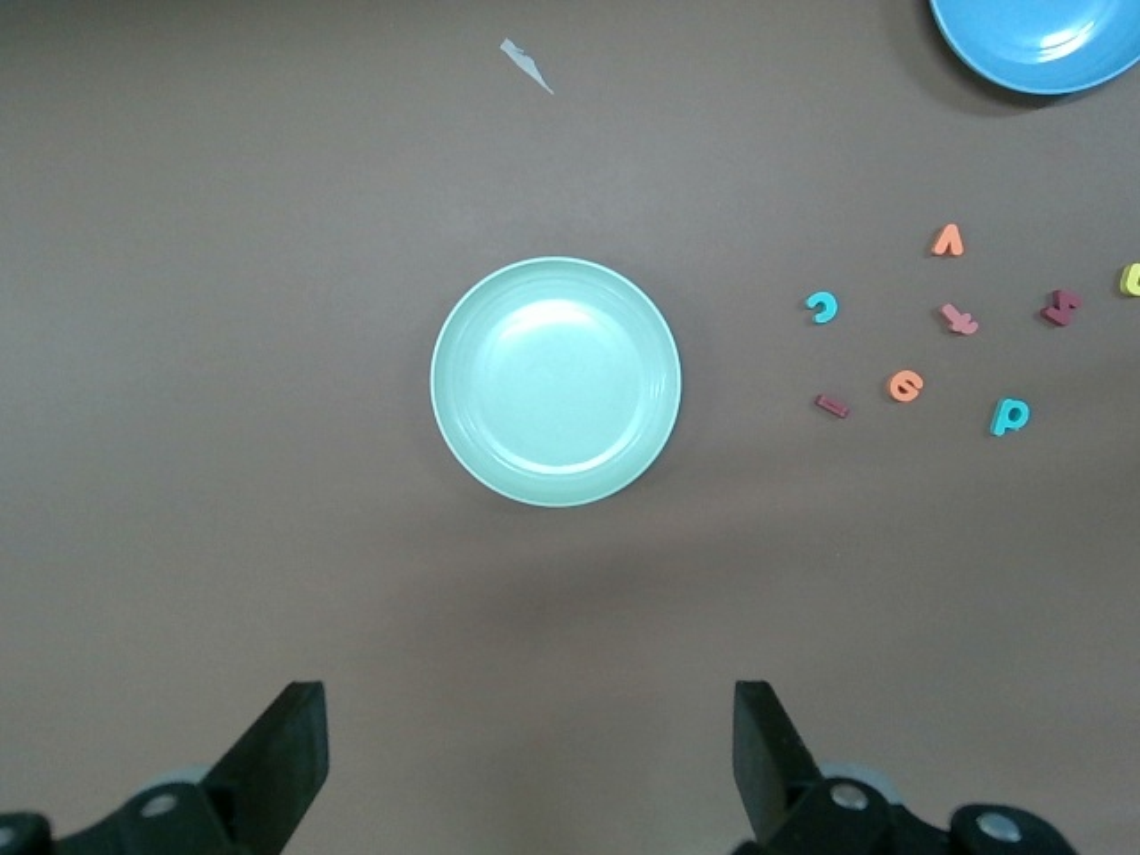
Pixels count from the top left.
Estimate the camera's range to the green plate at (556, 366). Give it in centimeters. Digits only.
56.0
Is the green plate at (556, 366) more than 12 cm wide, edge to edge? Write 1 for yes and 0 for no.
1
